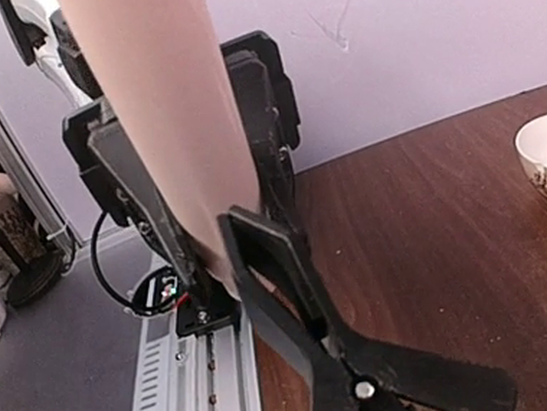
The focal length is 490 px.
The spot at pixel (x=350, y=168) sits 0.637 m from the camera.
The distance between the lens and the spot at pixel (x=245, y=101) is 0.179 m.
The spot at pixel (x=508, y=248) is at a depth of 0.408 m.
Seen from the camera, of the spot at pixel (x=516, y=338) and the spot at pixel (x=157, y=351) the further one is the spot at pixel (x=157, y=351).
The spot at pixel (x=468, y=227) sits 0.455 m from the camera.
The range from the camera to the spot at pixel (x=199, y=218) is 0.153 m.
